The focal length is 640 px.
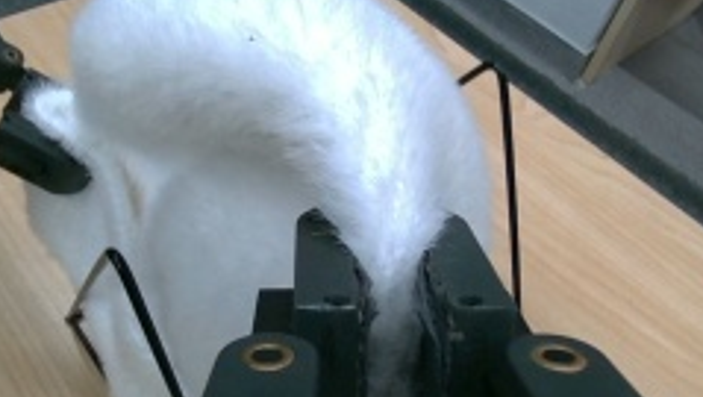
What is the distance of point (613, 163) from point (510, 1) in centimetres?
118.6

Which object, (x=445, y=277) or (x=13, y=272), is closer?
(x=445, y=277)

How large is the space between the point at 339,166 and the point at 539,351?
0.045 metres

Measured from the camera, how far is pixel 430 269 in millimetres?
88

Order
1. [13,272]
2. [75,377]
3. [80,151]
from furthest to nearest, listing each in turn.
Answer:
1. [13,272]
2. [75,377]
3. [80,151]

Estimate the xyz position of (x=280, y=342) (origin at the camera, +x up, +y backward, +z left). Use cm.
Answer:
(-1.6, -7.2, 0.8)

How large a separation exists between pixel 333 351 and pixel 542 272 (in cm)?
35.2

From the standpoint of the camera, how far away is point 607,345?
0.380 metres

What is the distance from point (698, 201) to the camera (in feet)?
4.475

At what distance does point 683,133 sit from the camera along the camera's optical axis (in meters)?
1.463

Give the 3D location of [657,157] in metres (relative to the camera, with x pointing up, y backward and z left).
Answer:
(0.088, -1.400, -0.654)

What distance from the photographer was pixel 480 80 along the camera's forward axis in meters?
0.525

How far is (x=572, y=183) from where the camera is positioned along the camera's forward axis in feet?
1.522

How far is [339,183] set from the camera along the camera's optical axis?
103mm

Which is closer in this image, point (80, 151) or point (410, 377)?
point (410, 377)

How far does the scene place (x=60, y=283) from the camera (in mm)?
348

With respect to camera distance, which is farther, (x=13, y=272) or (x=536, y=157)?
(x=536, y=157)

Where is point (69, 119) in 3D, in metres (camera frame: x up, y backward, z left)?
(0.030, -0.241, 0.108)

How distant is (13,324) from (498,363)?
12.80 inches

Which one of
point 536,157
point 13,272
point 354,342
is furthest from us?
point 536,157

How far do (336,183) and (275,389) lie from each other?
4.5cm

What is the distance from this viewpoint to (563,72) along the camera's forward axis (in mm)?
1537

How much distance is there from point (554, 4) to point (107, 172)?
1.433 metres
